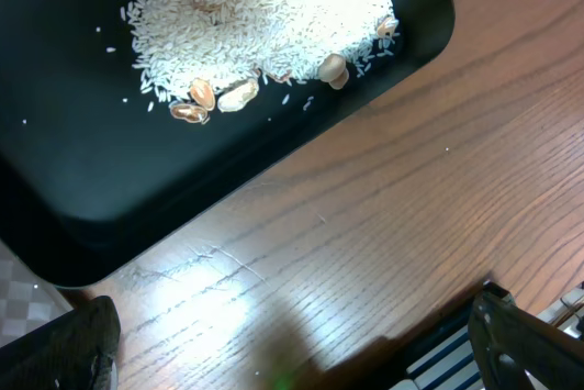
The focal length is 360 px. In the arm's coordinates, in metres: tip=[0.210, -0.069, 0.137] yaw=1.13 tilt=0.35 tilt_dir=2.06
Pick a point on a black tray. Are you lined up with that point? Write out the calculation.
Black tray: at (86, 180)
Going straight down, the gripper lands at: (240, 215)
Error right in the image: about -0.092 m
Error up in the image: about 0.025 m
Image right, in the arm's axes = (cos(yaw), sin(yaw)) = (cos(1.13), sin(1.13)) = (0.427, 0.904)
Image up, in the arm's axes = (-sin(yaw), cos(yaw)) = (-0.904, 0.427)
Move = error right * image right + error up * image up = -0.092 * (0.427, 0.904) + 0.025 * (-0.904, 0.427) = (-0.062, -0.072) m
Goal = tip + move = (0.210, -0.069) + (-0.062, -0.072) = (0.148, -0.141) m
Distance to move = sqrt((-0.062)^2 + (-0.072)^2) = 0.095 m
Lined up (within 0.02 m)? 0.095 >= 0.02, so no
